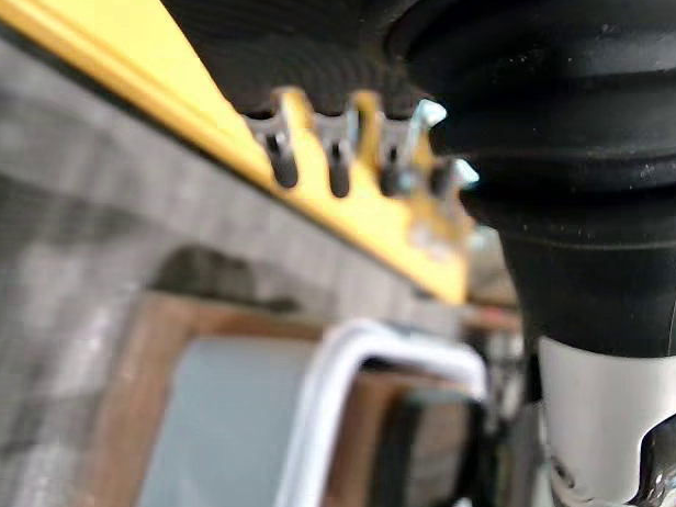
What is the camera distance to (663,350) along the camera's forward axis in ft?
0.205

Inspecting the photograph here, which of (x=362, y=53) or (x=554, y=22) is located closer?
(x=554, y=22)

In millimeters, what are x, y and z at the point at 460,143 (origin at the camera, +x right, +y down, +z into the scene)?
(22, -20, 60)

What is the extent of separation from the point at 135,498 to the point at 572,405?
1.497 feet

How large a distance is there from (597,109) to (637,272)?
35 millimetres

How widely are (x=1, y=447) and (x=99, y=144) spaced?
1.399ft

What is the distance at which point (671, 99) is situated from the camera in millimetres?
43

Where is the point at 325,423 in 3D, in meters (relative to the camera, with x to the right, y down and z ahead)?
(-0.009, 0.126, 0.244)

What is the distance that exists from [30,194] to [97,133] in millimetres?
119

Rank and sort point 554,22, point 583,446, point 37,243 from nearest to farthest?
point 554,22 < point 583,446 < point 37,243

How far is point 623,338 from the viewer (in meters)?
0.067

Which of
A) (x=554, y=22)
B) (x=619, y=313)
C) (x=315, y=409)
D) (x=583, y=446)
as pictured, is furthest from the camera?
(x=315, y=409)

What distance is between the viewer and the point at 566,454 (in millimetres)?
96

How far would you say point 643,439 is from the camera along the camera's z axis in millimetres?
84

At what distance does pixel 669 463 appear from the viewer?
8.2cm

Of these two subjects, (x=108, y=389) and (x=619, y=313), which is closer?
(x=619, y=313)

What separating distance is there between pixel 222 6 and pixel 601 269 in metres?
0.089

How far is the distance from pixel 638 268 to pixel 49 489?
699mm

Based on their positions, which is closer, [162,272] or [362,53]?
[362,53]

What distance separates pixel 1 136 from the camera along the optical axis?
42.8 centimetres

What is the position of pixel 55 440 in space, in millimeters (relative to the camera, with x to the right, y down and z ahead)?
(-401, 266, 478)

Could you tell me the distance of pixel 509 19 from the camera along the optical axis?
1.83 inches

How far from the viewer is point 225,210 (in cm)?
64.5
